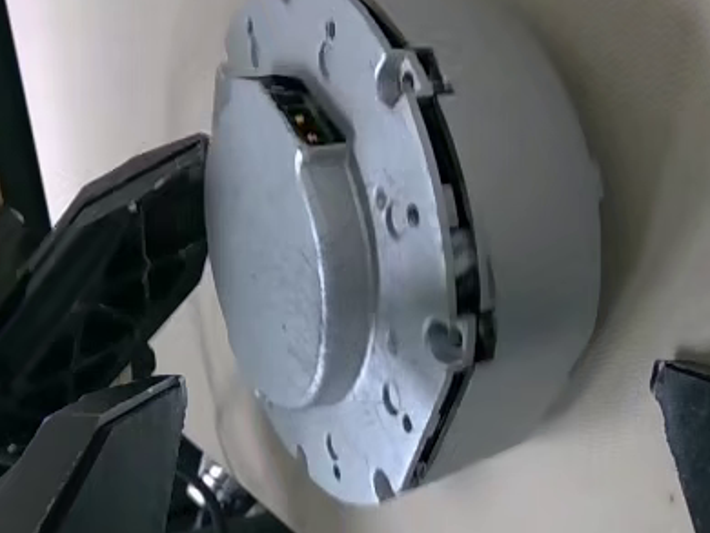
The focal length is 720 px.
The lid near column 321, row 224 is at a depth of 11 centimetres.
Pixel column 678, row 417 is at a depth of 9 centimetres.
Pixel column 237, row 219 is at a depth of 14 centimetres.
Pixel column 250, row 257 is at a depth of 13 centimetres.
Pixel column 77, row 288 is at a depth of 15 centimetres.
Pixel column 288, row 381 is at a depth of 13 centimetres.
